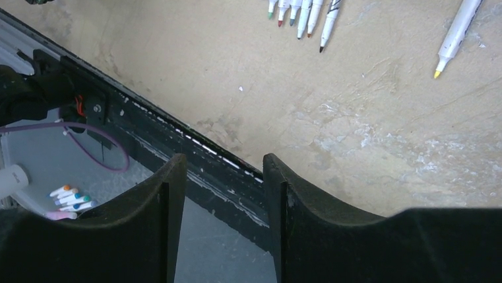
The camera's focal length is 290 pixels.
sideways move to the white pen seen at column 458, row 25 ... right 195mm
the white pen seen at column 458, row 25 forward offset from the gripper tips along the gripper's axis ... 132mm
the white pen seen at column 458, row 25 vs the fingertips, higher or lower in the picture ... higher
